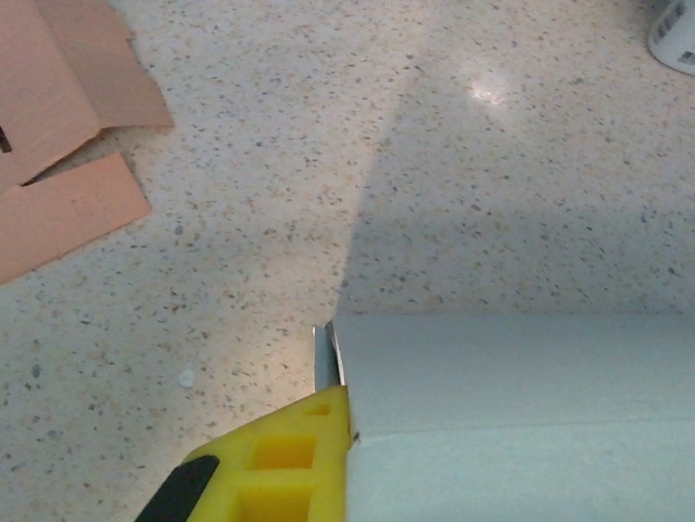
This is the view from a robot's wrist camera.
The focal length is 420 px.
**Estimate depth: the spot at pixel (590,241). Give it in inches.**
Roughly 9.0 in.

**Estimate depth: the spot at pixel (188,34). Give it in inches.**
Roughly 9.8 in.

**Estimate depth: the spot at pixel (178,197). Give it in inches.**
Roughly 8.4 in.

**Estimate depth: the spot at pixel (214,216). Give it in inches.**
Roughly 8.3 in.

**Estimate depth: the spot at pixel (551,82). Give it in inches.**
Roughly 10.3 in.

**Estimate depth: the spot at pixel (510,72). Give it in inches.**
Roughly 10.3 in.

